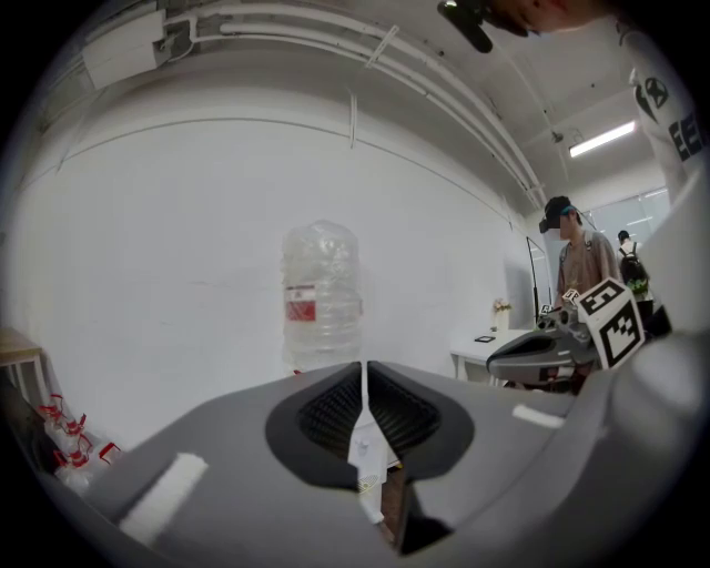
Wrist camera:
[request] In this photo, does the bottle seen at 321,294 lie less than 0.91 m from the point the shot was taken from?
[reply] Yes.
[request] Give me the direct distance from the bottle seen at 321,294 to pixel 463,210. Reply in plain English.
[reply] The distance is about 1.387 m.
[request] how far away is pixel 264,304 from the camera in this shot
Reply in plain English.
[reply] Depth: 0.607 m.
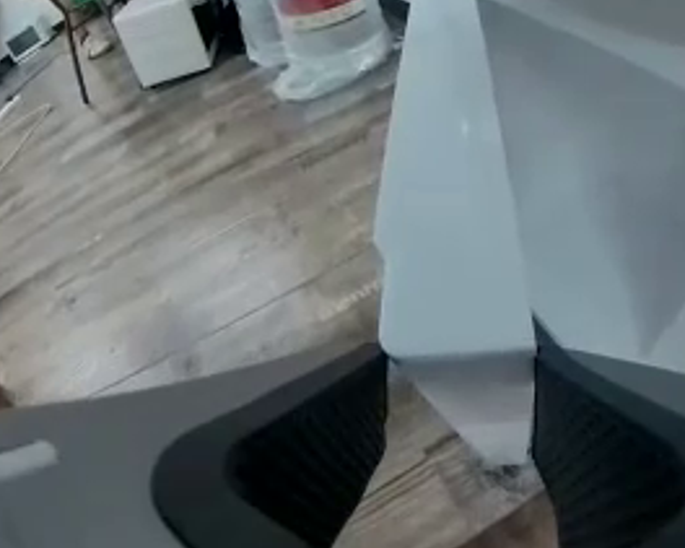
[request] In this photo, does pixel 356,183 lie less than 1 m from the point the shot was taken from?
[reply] Yes.
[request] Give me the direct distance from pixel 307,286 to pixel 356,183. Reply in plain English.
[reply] The distance is about 0.207 m.
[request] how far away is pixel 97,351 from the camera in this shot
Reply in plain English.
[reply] Depth: 0.675 m.
